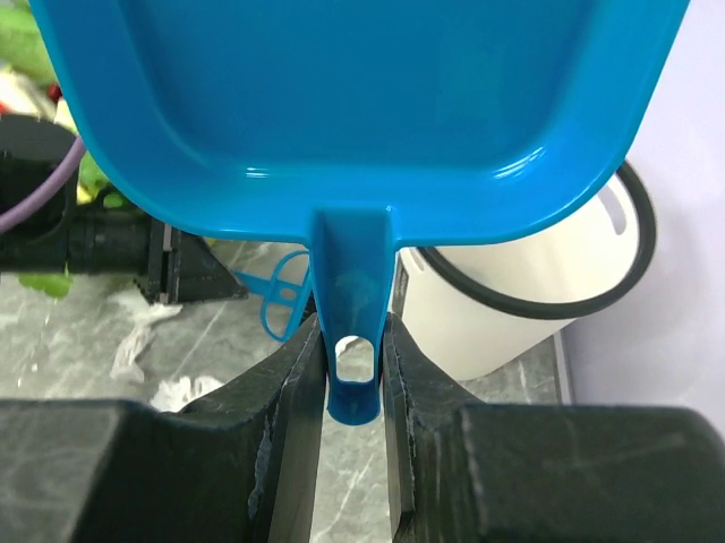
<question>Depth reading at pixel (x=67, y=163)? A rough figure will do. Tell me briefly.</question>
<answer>11 inches.</answer>
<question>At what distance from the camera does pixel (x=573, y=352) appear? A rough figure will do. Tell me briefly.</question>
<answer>22 inches.</answer>
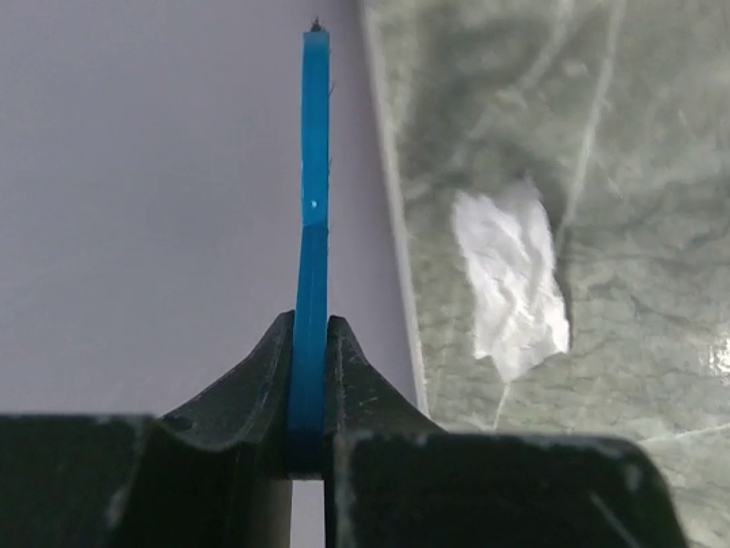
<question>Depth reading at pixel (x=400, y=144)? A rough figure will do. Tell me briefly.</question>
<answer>11 inches.</answer>
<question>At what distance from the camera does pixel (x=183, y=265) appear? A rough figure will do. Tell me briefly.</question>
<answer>10 inches.</answer>
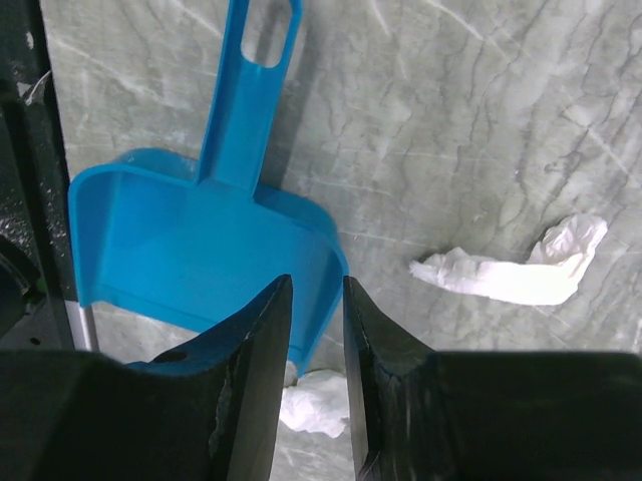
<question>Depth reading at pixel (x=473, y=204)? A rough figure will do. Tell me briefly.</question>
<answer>6 inches.</answer>
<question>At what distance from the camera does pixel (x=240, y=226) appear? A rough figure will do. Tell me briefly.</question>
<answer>7 inches.</answer>
